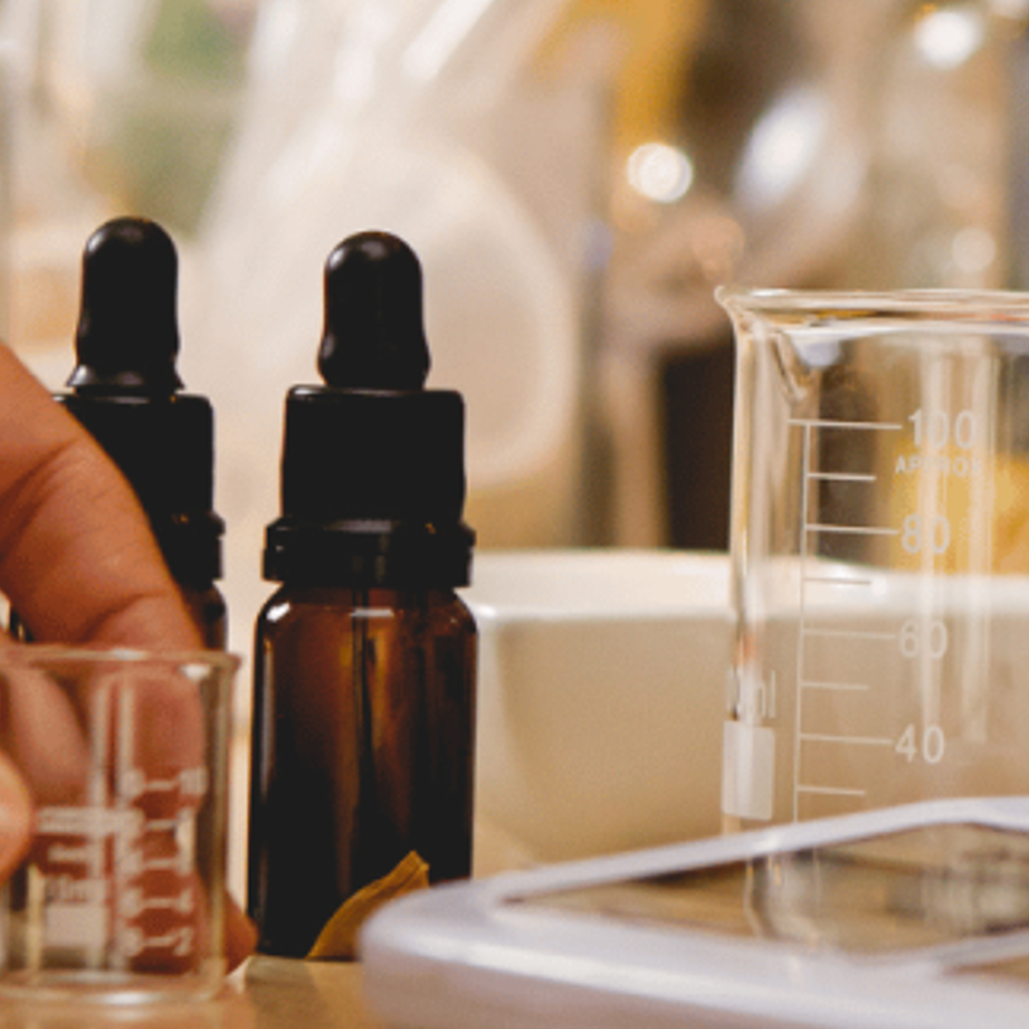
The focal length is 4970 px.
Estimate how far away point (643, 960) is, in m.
0.511
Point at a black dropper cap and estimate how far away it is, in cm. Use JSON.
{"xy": [147, 395], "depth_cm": 62.4}
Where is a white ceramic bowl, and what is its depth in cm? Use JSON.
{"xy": [665, 678], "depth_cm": 66.6}
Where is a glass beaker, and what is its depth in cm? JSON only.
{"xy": [951, 544], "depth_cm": 61.4}
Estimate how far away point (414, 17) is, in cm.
93.5
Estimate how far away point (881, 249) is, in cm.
98.7
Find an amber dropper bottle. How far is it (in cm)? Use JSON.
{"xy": [363, 617], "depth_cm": 60.3}
